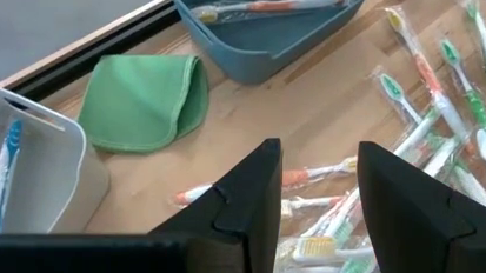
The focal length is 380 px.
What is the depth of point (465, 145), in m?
0.367
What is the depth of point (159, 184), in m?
0.338
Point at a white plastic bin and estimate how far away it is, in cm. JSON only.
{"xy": [61, 178], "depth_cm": 32.5}
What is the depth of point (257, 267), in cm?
7.5
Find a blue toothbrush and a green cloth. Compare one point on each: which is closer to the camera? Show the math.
Blue toothbrush: pixel (12, 144), depth ≈ 30.4 cm
Green cloth: pixel (147, 90), depth ≈ 36.2 cm
Compare the depths: 30.4 < 36.2
Closer: blue toothbrush
